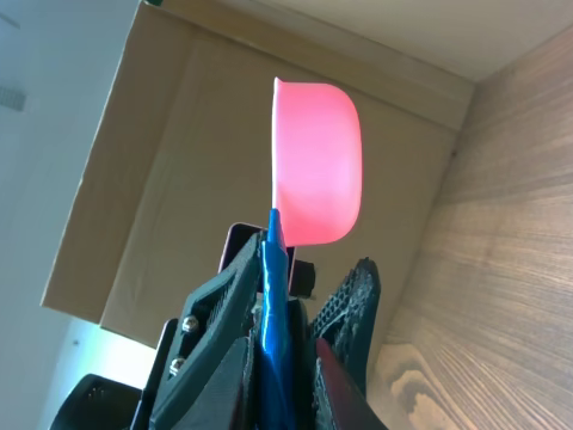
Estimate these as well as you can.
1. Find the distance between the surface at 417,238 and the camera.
82.4 centimetres
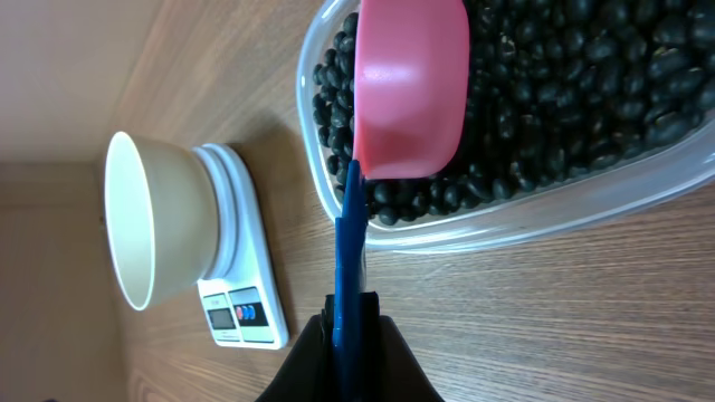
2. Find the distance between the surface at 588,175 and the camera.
12.7 centimetres
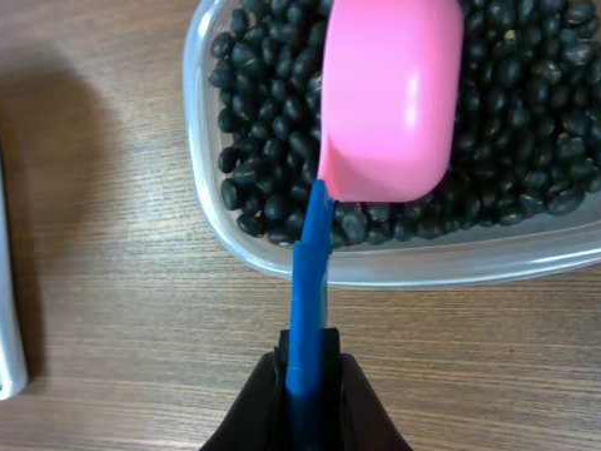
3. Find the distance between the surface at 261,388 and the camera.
7.4 centimetres
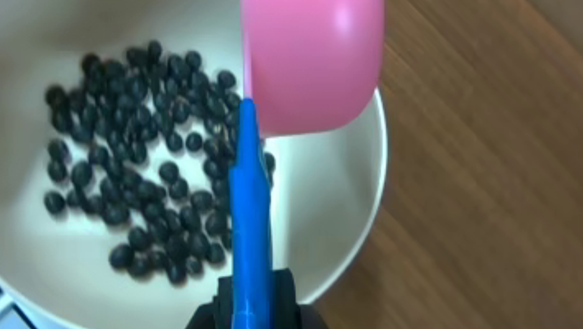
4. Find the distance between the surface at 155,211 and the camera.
23.6 centimetres
